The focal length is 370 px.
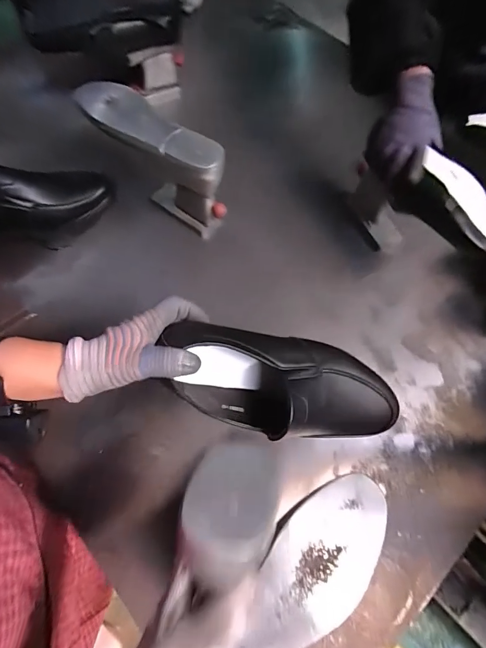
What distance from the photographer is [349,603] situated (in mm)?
346

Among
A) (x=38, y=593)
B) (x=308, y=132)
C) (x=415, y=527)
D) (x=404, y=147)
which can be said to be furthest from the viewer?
(x=308, y=132)

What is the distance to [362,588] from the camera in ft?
1.151

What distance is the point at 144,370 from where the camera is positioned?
0.323m

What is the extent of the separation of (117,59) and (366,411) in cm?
87.1

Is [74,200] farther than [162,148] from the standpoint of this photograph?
Yes

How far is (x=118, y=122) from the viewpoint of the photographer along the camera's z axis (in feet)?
1.931

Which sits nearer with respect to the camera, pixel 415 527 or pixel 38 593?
pixel 38 593

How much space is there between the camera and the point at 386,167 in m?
0.593

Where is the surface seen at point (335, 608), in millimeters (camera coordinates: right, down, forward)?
(84, 260, 342)

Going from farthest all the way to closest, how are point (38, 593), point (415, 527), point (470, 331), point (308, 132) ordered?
point (308, 132) → point (470, 331) → point (415, 527) → point (38, 593)

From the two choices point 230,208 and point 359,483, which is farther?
point 230,208

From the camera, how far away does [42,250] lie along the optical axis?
0.696m

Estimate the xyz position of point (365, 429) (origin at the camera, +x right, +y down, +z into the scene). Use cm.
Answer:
(14.7, 12.7, 44.8)

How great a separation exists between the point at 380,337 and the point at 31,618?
1.920 ft

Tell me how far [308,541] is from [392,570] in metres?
0.242

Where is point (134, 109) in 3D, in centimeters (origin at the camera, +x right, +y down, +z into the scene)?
(-17.4, -34.6, 60.2)

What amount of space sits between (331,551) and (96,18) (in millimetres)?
1017

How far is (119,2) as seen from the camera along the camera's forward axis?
730 millimetres

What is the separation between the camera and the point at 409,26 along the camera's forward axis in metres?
0.752

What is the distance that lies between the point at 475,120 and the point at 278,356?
60.1cm

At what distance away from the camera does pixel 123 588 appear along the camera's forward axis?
0.487 meters

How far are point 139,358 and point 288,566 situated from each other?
0.239 meters
